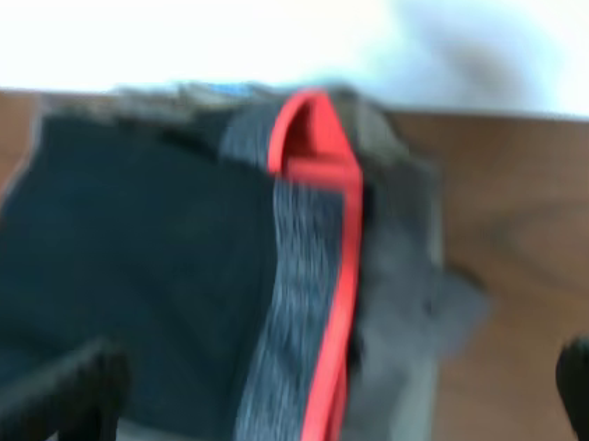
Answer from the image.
Question: The black fabric at pixel (126, 256) right of the gripper? Write 1 for yes and 0 for no.
Answer: 0

Question: So how far away from us is the black fabric at pixel (126, 256) in this picture (metres)?
Answer: 0.258 m

